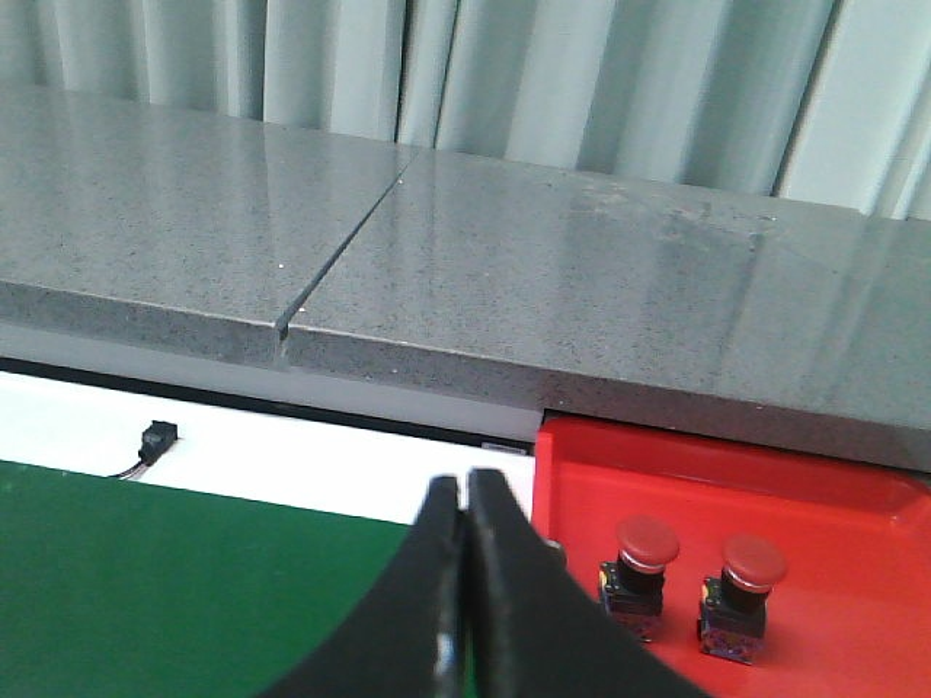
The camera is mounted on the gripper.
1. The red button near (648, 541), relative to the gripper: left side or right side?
Going by the photo, right.
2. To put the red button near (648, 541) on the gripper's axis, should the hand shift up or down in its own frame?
It's down in the gripper's frame.
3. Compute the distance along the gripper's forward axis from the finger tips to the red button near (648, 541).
Something like 26.1 cm.
